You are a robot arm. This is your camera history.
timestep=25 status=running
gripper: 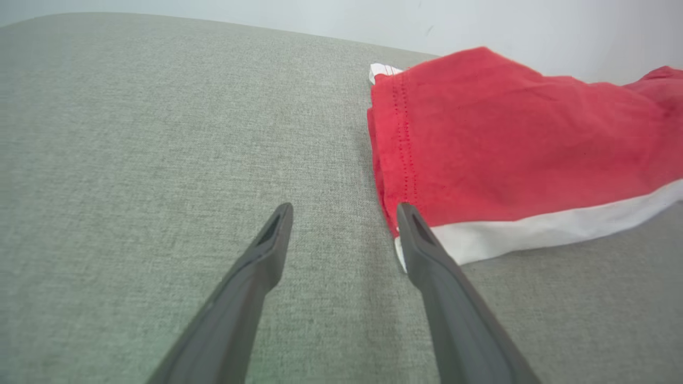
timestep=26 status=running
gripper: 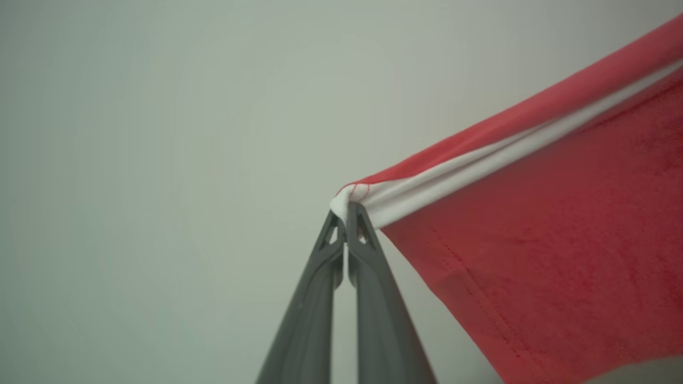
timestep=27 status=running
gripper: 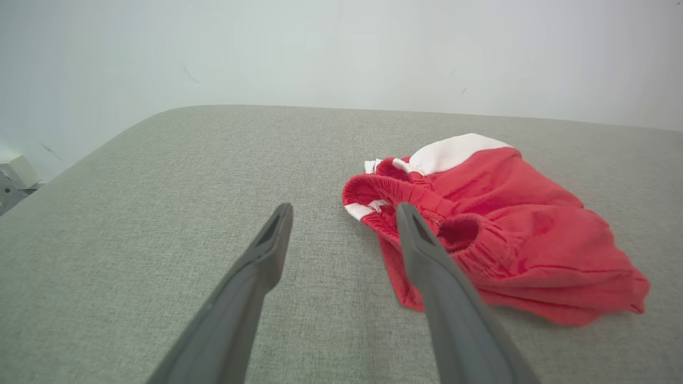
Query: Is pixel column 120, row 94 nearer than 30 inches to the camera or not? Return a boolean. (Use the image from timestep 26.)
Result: true
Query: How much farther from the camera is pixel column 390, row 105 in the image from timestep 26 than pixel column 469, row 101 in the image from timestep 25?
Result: 10.8 inches
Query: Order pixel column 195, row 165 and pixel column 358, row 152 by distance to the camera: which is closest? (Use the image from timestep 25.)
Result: pixel column 195, row 165
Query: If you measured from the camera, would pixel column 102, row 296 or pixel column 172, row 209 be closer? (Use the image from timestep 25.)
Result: pixel column 102, row 296
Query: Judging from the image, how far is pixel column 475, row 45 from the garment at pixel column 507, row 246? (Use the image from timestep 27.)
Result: 22.2 inches
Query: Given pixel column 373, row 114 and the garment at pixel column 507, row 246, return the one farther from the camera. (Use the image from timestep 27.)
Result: pixel column 373, row 114
